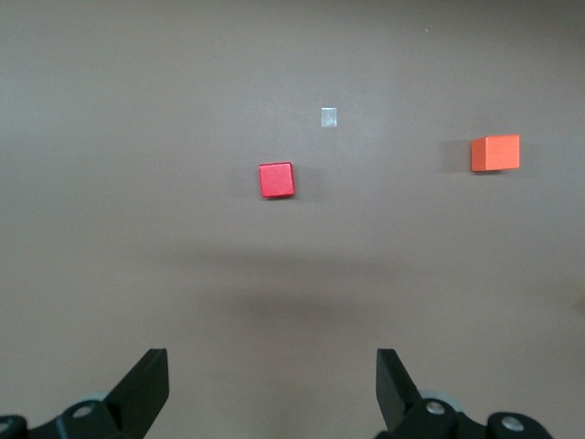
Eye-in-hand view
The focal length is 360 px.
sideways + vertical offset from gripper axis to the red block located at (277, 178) Left by 1.7 centimeters / up by 9.6 centimeters.
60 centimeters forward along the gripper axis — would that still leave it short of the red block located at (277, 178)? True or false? False.
